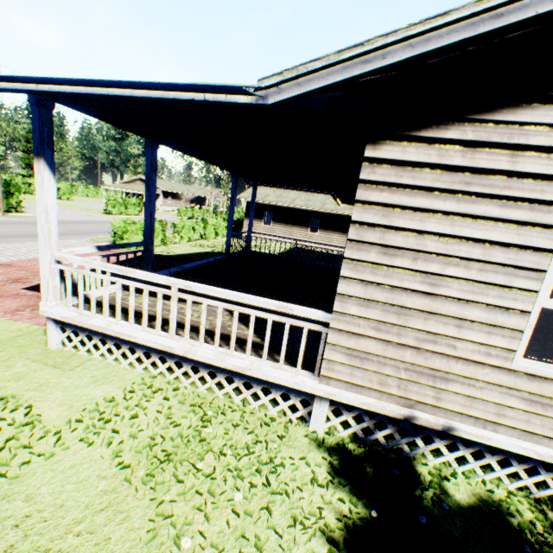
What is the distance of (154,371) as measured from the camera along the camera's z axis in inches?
185

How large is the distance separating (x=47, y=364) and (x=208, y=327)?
8.84 feet

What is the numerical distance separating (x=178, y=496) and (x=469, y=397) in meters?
3.52

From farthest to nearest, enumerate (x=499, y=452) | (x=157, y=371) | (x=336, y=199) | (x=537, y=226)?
(x=336, y=199), (x=157, y=371), (x=499, y=452), (x=537, y=226)

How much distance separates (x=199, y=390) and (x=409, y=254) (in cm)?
376

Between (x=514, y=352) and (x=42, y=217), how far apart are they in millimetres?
6985

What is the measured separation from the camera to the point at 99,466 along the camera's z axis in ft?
10.1

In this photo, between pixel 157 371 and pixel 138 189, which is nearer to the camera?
pixel 157 371

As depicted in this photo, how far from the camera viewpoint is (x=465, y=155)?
115 inches

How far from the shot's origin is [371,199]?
324 cm

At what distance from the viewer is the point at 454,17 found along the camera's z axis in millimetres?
2264

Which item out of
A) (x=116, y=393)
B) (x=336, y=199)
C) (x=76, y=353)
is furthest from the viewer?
(x=336, y=199)

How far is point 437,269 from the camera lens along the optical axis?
3201 millimetres

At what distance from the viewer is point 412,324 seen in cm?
339

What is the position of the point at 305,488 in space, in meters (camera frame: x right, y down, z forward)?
(0.33, 2.44, 3.18)

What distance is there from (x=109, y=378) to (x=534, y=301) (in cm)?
592

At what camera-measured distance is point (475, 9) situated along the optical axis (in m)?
2.22

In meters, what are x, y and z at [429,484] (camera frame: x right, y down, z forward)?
(1.89, 2.57, 3.42)

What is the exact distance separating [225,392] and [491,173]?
4.63 m

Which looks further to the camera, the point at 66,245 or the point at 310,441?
the point at 66,245

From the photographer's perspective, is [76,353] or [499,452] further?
[76,353]

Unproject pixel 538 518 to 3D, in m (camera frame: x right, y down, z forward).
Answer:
(3.03, 2.80, 3.20)

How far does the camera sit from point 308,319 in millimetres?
6398
